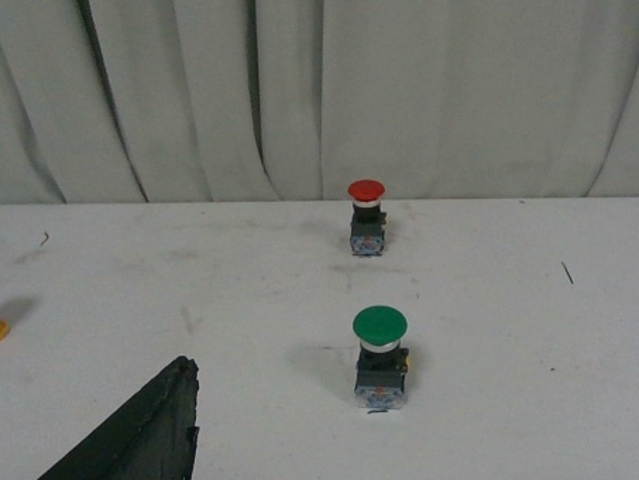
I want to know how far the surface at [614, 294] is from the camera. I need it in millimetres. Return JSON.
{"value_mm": 526}

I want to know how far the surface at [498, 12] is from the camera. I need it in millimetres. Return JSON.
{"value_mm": 553}

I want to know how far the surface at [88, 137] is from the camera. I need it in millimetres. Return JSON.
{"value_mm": 681}

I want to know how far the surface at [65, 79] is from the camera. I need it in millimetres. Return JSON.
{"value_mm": 636}

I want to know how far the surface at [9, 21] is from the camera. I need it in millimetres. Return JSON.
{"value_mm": 600}

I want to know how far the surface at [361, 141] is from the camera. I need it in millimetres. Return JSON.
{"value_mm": 655}

